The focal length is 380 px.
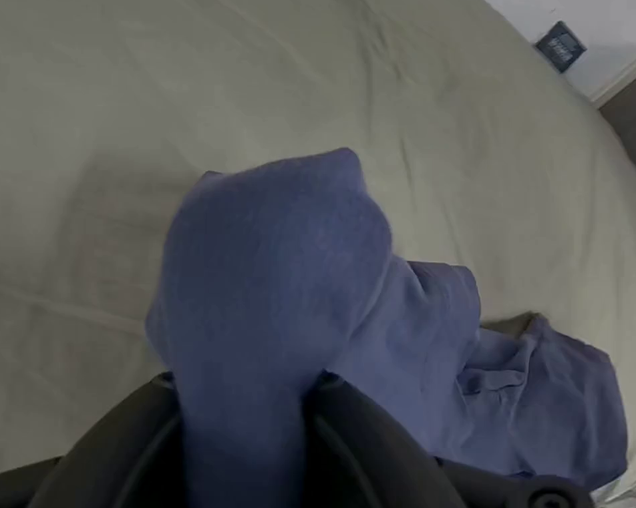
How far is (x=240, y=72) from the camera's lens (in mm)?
219

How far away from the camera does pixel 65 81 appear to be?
6.04 inches

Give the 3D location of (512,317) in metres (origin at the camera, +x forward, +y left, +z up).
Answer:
(0.293, -0.162, -0.056)

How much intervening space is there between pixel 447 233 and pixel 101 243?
0.761 ft

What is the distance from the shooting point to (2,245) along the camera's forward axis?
4.70 inches

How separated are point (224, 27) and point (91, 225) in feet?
0.566

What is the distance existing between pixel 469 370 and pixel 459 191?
0.476 feet

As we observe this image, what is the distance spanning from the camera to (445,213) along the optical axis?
28.5 centimetres

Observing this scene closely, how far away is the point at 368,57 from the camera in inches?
12.08

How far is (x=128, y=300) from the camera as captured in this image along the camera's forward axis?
0.476ft

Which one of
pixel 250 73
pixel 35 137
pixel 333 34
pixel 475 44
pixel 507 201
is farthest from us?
pixel 475 44

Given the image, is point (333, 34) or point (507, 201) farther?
point (507, 201)

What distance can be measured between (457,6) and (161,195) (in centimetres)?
71.0

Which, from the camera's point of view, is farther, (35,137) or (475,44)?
(475,44)

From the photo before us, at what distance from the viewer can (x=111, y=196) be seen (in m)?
0.153

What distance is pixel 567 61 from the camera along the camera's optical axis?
1066mm

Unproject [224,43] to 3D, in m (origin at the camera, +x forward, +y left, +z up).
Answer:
(0.220, 0.059, 0.140)

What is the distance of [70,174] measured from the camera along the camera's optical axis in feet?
0.475

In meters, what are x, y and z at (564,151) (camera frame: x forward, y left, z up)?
(0.551, -0.425, 0.152)

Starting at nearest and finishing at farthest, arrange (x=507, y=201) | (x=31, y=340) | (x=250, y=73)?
(x=31, y=340)
(x=250, y=73)
(x=507, y=201)

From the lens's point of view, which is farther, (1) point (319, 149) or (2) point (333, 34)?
(2) point (333, 34)

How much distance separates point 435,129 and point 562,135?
0.453 metres

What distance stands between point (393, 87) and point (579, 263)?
1.101 feet
